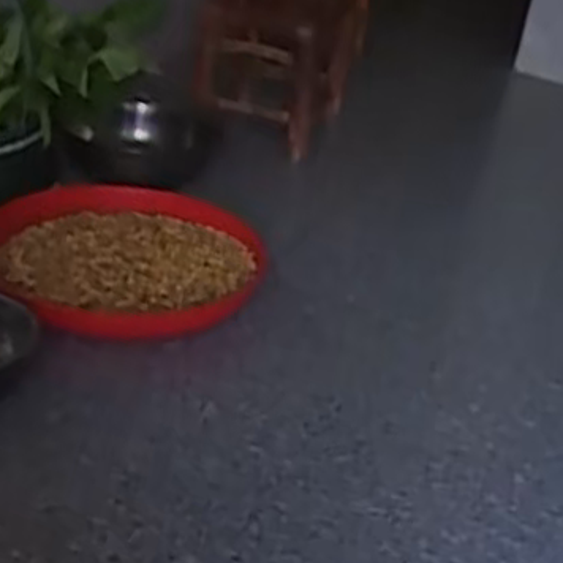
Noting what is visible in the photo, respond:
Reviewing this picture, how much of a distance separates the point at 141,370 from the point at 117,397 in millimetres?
70

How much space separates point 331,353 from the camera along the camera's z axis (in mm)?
1508

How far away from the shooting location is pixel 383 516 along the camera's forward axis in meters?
1.14

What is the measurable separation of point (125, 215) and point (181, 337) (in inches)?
11.57

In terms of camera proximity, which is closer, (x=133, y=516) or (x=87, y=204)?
(x=133, y=516)

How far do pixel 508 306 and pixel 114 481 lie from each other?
72.1cm

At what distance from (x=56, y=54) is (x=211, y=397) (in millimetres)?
569

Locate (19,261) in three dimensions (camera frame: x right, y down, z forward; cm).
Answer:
(-38.9, -2.9, 146.1)

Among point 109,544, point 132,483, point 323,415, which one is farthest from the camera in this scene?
point 323,415

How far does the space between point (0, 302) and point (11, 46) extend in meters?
0.41

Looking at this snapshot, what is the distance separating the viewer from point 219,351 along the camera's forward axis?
1376 mm

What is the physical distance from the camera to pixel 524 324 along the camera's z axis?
1.57m

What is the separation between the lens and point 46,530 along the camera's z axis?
1.05 m

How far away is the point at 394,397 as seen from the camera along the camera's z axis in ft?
4.45

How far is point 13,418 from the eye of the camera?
1.19 meters

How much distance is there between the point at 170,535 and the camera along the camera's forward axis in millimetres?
1084

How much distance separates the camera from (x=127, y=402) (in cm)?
125.5

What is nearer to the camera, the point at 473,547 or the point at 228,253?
the point at 473,547

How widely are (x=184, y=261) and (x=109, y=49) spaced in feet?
1.08

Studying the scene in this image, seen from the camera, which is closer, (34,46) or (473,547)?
(473,547)

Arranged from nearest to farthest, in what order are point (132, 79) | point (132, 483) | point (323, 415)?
point (132, 483) → point (323, 415) → point (132, 79)

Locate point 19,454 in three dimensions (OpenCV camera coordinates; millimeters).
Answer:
(-309, 204, 1156)

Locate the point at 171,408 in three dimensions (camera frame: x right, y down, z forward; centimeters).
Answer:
(-14.2, 16.4, 127.2)
